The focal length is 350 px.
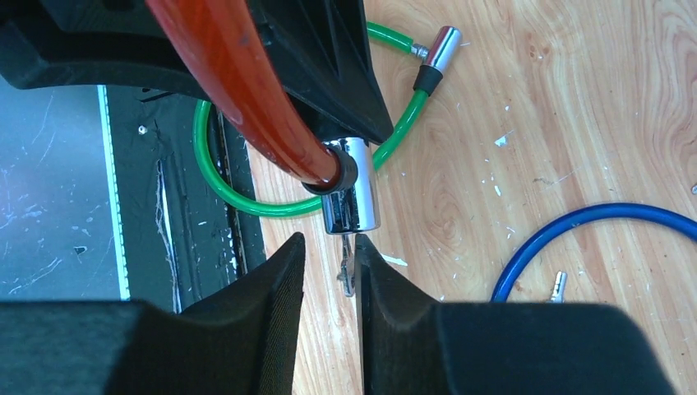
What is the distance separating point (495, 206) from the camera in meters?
0.291

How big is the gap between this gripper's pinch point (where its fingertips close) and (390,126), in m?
0.056

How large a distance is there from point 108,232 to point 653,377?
0.427m

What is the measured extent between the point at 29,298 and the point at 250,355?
0.450 meters

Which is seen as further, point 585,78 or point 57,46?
point 585,78

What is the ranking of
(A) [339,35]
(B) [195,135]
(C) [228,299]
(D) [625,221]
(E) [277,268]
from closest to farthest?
1. (C) [228,299]
2. (E) [277,268]
3. (A) [339,35]
4. (D) [625,221]
5. (B) [195,135]

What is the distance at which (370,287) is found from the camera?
9.1cm

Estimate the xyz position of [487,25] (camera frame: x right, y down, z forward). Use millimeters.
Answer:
(125, -148, 307)

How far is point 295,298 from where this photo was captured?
11.7 cm

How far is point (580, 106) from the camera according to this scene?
28.6cm

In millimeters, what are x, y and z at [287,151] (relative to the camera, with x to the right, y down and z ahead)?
(-13, -10, 82)

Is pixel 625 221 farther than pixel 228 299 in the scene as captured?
Yes

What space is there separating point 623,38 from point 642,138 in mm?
84

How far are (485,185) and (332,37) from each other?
0.214 m

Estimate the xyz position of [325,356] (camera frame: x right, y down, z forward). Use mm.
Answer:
(-18, 140, 307)

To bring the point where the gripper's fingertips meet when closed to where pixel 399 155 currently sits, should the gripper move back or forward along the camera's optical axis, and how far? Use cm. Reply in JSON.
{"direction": "forward", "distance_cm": 16.2}

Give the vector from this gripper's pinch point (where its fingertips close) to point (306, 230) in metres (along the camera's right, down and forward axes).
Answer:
(-0.029, 0.012, 0.173)

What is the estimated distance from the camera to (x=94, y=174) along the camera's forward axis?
371 mm

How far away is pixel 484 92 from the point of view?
30.2cm

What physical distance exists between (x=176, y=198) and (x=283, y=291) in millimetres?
300

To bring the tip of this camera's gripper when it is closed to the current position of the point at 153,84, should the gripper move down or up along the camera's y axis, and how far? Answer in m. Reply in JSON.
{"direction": "up", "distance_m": 0.054}

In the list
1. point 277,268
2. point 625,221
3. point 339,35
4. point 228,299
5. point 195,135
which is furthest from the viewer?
point 195,135

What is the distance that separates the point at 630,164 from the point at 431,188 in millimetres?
154

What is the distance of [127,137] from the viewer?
36.5cm

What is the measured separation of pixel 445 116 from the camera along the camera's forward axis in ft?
1.007

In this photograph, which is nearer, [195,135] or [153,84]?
[153,84]

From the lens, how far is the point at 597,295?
0.270 m
